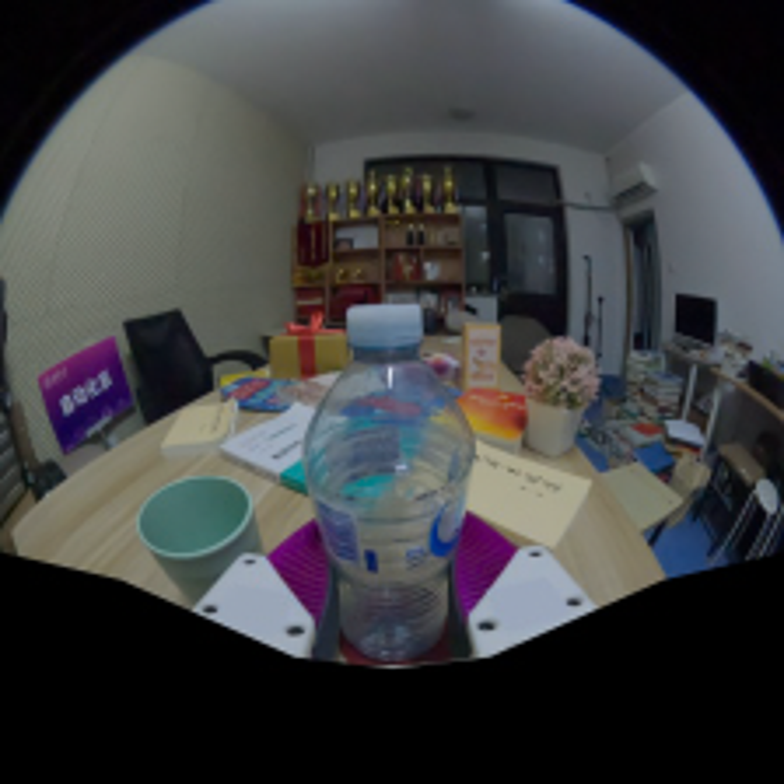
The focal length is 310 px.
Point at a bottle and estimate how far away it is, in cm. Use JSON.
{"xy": [390, 453], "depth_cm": 8.6}
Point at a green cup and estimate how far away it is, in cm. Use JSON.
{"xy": [194, 526], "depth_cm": 17.5}
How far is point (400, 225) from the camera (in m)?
2.933
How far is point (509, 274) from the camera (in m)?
3.119
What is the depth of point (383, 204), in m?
2.836
